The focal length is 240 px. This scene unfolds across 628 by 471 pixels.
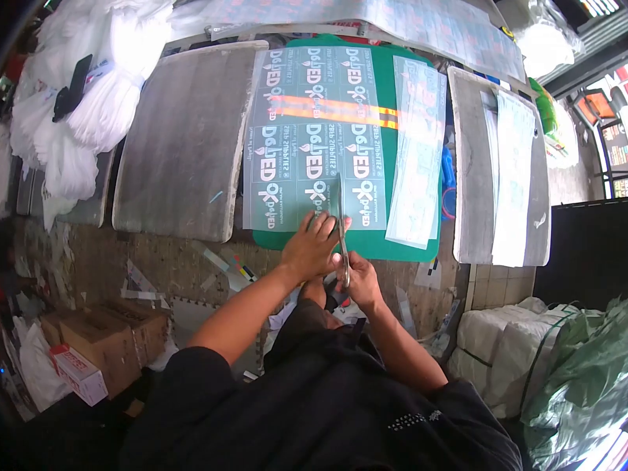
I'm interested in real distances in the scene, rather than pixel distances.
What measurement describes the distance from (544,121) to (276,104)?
131.0cm

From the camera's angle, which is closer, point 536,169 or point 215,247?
point 536,169

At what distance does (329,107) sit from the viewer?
0.487 meters

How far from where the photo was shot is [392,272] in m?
1.290

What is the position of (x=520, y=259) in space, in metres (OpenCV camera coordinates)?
(0.565, 0.068, 0.482)

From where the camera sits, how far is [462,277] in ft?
4.259

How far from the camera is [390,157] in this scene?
19.22 inches

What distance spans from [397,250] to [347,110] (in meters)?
0.329

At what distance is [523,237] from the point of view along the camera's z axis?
48.1cm

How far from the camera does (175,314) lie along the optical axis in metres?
1.279

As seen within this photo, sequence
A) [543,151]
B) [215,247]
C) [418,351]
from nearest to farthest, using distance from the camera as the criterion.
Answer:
[418,351]
[543,151]
[215,247]

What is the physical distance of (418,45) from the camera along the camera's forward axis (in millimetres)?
470

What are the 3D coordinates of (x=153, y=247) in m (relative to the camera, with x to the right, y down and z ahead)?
(-1.055, 0.082, 1.324)

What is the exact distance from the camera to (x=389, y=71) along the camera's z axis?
486 millimetres

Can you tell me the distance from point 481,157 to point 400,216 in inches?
11.43

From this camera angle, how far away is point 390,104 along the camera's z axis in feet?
1.596

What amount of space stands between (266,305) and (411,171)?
40.1 cm

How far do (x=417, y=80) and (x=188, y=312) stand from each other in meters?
1.556

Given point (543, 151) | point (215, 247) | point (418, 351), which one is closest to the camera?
point (418, 351)

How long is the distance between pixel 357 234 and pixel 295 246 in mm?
130

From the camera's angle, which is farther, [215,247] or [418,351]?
[215,247]

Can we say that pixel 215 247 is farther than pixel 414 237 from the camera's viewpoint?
Yes

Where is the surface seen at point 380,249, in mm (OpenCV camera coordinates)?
(139, 30, 495)
